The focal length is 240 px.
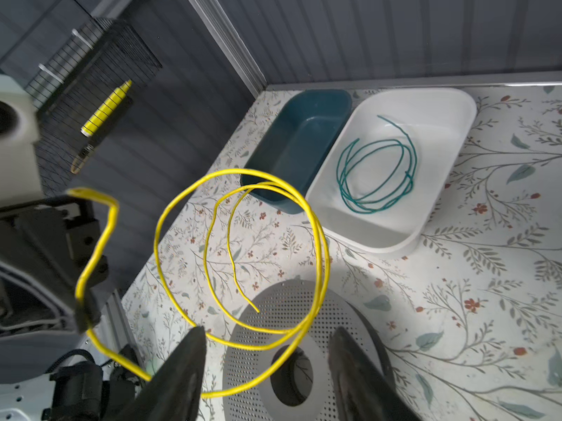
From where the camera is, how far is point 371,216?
37.3 centimetres

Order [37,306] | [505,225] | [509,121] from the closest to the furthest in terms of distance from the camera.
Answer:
[37,306], [505,225], [509,121]

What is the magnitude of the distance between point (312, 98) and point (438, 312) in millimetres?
412

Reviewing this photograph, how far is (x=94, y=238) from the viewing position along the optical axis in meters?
0.182

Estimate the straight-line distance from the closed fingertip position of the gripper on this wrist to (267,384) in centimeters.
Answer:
23.2

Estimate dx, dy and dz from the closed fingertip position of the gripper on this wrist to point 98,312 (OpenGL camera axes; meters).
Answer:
(-0.088, -0.001, -0.022)

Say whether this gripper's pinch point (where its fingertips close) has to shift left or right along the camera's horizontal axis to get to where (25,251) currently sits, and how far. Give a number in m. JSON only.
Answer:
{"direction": "left", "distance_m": 0.131}

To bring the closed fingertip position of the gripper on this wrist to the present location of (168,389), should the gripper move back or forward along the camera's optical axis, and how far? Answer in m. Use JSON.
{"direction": "back", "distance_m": 0.033}

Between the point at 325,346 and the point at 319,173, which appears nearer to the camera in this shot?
the point at 325,346

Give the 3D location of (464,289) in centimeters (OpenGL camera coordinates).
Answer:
(21.0, -8.5, -28.5)

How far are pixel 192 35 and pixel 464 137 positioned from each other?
0.652m

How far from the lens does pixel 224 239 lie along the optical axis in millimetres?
522

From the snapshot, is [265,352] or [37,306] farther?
[265,352]

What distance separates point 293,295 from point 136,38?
2.053 feet

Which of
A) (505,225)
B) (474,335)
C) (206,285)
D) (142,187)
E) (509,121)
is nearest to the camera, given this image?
(474,335)

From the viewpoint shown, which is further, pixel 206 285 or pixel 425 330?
pixel 206 285

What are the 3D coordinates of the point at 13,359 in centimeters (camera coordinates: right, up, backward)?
(-65.2, -34.1, -54.5)

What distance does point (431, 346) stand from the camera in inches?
10.91

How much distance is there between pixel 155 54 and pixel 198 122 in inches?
7.11

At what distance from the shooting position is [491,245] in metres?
0.290

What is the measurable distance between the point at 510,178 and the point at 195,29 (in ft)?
2.362

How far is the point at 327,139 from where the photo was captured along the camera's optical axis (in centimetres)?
49.1

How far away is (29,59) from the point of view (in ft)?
1.355

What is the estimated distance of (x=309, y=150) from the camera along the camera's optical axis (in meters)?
0.506

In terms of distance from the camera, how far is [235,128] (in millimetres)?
772

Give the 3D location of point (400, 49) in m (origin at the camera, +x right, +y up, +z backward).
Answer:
(0.224, 0.284, -0.451)

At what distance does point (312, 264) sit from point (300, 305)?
0.101 metres
